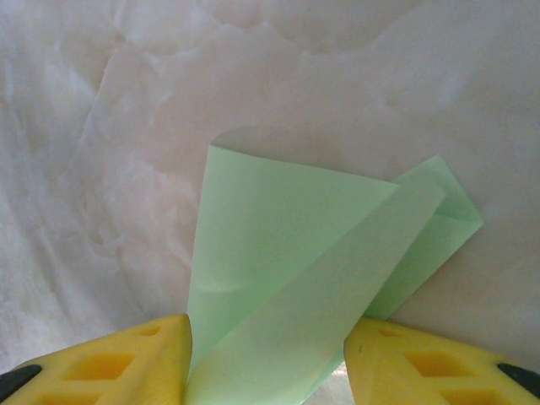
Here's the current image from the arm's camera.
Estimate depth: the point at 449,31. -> about 2.6 inches
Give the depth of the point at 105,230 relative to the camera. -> about 6.5 inches
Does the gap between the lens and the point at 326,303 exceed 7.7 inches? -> no
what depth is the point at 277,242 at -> about 3.8 inches
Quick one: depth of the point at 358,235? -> about 3.2 inches
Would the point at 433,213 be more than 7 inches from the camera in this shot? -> no
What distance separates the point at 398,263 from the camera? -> about 3.1 inches
